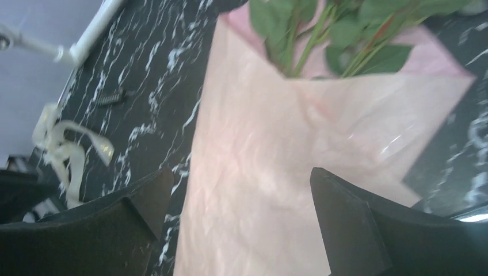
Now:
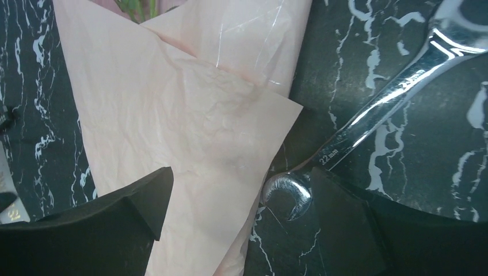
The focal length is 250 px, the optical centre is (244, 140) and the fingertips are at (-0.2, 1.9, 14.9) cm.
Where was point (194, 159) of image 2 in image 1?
[299, 201]
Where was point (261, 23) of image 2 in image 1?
[399, 123]
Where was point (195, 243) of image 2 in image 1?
[272, 272]
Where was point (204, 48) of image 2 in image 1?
[342, 121]
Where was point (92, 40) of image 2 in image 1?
[239, 75]
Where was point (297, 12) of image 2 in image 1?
[431, 125]
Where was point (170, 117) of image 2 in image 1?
[288, 159]
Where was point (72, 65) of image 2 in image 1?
[211, 85]
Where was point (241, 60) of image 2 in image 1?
[373, 143]
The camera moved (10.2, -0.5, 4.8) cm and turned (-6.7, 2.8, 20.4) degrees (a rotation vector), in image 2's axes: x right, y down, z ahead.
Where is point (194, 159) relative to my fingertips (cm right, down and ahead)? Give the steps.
In image 1: (299, 201)
Lens distortion: small
Corrected for the turn = (299, 201) rotated by (6.7, -2.8, -20.4) degrees = (298, 151)
Shift in x = 298 − 194 = 104 px
Pixels from centre = 298 − 244 = 54 px
Depth = (focal length × move right − pixels from centre × move ahead) ÷ shift = (250 × 10.2 − 54 × 4.8) ÷ 104 = (2550 − 259.2) ÷ 104 = 2290.8 ÷ 104 = 22.0 cm
Right of the camera = (x − centre x) × depth ÷ focal length = (194 − 244) × 22.0 ÷ 250 = -4.4 cm
Down from the camera = (y − centre y) × depth ÷ focal length = (159 − 140) × 22.0 ÷ 250 = 1.7 cm
Offset = (right, down, depth) − fingertips = (-4.4, 1.7, 22.0) − (-0.2, 1.9, 14.9) = (-4.2, -0.2, 7.1) cm
If I closed now, would that point be between the fingertips? no
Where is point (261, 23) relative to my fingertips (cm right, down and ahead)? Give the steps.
In image 1: (399, 123)
Lens distortion: small
Corrected for the turn = (399, 123) rotated by (6.7, -2.8, -20.4) degrees = (366, 44)
Shift in x = 366 − 261 = 105 px
Pixels from centre = 366 − 244 = 122 px
Depth = (focal length × move right − pixels from centre × move ahead) ÷ shift = (250 × 10.2 − 122 × 4.8) ÷ 105 = (2550 − 585.6) ÷ 105 = 1964.4 ÷ 105 = 18.7 cm
Right of the camera = (x − centre x) × depth ÷ focal length = (261 − 244) × 18.7 ÷ 250 = 1.3 cm
Down from the camera = (y − centre y) × depth ÷ focal length = (23 − 140) × 18.7 ÷ 250 = -8.8 cm
Offset = (right, down, depth) − fingertips = (1.3, -8.8, 18.7) − (-0.2, 1.9, 14.9) = (1.5, -10.7, 3.8) cm
If I closed now, would that point be between the fingertips? no
